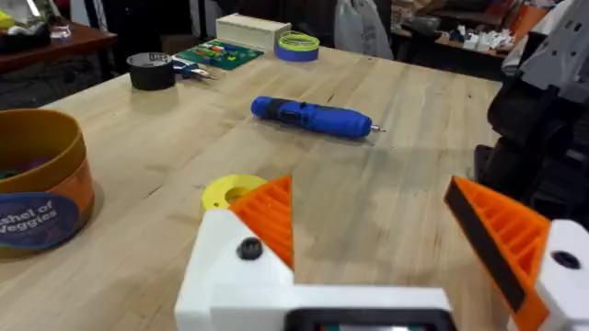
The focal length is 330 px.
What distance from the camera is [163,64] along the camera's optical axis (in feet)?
2.159

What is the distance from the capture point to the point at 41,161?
392mm

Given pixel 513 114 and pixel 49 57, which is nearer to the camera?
pixel 513 114

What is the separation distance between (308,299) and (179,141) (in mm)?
466

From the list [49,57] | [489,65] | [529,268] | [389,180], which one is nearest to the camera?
[529,268]

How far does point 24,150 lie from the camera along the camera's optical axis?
385mm

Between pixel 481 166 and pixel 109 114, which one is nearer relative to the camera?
pixel 481 166

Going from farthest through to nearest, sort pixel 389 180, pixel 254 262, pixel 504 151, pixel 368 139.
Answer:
pixel 368 139 > pixel 389 180 > pixel 504 151 > pixel 254 262

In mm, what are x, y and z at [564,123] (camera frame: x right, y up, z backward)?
(275, 46, -338)

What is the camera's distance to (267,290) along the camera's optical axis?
0.345 feet

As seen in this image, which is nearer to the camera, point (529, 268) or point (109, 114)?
point (529, 268)

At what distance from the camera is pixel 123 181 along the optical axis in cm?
43.6

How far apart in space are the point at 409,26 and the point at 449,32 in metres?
0.547

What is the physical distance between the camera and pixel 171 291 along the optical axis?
12.31 inches

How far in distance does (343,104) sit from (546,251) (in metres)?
0.556

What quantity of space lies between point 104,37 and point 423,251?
5.291 ft

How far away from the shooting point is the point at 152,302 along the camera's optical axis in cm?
30.2

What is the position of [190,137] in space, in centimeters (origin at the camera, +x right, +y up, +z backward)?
(-16.2, 5.0, -53.3)

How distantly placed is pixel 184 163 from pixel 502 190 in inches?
16.87

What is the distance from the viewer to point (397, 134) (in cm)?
58.9

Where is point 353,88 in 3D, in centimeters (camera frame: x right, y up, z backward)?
(13.7, 17.8, -74.3)

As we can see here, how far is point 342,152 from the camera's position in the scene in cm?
52.9

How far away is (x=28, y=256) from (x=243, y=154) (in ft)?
0.915
